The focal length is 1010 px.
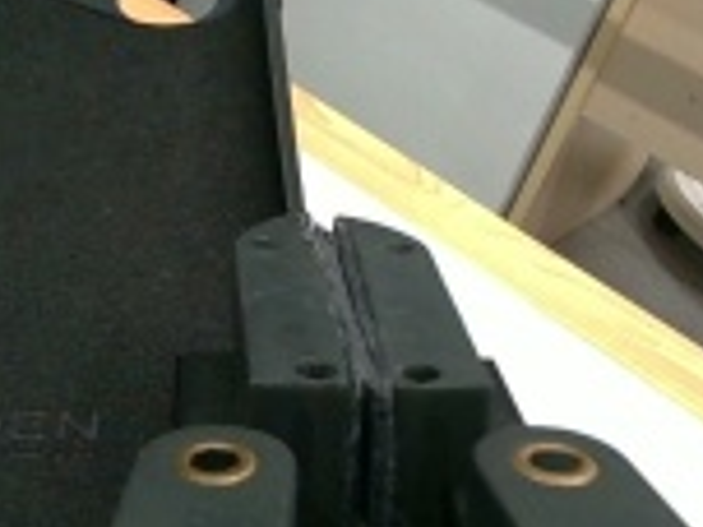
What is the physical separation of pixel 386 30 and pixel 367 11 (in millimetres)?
48

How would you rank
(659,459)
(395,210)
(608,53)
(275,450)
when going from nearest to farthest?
(275,450) < (659,459) < (395,210) < (608,53)

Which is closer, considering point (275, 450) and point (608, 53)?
point (275, 450)

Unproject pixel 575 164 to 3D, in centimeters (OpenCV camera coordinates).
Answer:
(36.1, -16.4, 169.9)

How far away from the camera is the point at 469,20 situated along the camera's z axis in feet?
5.149

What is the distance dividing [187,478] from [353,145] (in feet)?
1.739

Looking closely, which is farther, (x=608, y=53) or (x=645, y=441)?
(x=608, y=53)

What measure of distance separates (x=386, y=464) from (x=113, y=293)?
8.6 cm

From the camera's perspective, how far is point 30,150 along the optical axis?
0.180 m

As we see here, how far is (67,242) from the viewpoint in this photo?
16.3 centimetres

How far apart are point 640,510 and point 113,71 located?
0.159 m

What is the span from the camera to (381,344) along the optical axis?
8.6cm

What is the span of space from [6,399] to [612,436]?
321mm

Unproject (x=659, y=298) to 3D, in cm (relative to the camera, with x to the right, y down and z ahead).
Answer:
(53.5, 6.0, 185.3)

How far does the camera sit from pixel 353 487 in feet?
0.264

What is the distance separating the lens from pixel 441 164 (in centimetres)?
168.0

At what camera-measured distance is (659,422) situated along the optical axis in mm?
429

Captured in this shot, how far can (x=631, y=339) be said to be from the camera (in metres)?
0.518

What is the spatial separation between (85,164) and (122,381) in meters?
0.059

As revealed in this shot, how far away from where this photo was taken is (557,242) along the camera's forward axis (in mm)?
1898

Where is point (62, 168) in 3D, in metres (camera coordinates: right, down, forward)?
(-0.052, -0.017, 0.177)

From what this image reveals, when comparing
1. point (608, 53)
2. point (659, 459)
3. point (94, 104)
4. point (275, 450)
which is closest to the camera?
point (275, 450)
